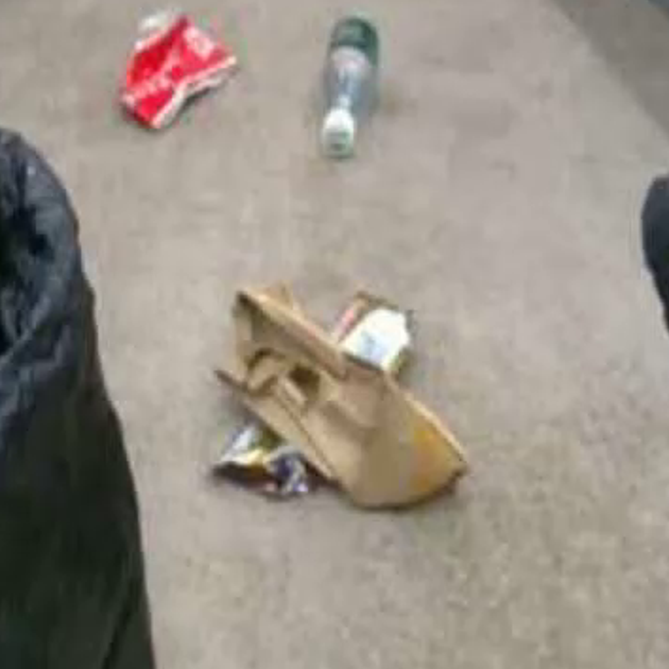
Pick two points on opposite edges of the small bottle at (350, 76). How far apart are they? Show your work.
Real size ≈ 14.3 cm
Edges: (342, 156), (357, 17)
Size in the image = √((357 - 342)² + (156 - 17)²) = 140 px
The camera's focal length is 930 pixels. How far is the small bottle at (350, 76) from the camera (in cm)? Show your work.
Distance from the camera = focal length × real size / size in the image = 930 × 14.3 / 140 = 95.0 cm
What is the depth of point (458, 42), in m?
1.154
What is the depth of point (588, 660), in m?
0.528
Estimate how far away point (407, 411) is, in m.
0.599
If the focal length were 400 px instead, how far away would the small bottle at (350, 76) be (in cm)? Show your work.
Distance from the camera = focal length × real size / size in the image = 400 × 14.3 / 140 = 40.9 cm
